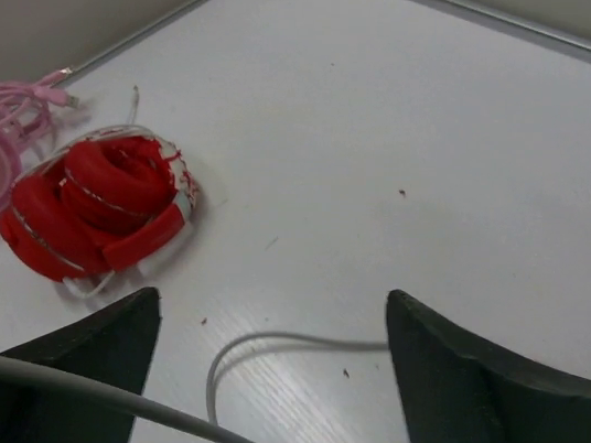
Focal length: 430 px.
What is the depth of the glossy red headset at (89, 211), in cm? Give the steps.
Actual size ≈ 14.1 cm
Opposite edges: (18, 256), (180, 155)
Size in pixels = √((180 - 18)² + (256 - 155)²) = 191 px
Depth = focal length × actual size / size in pixels = 430 × 14.1 / 191 = 31.7 cm
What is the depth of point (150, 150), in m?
0.37
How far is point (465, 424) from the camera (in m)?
0.08
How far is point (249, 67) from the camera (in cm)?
47.0
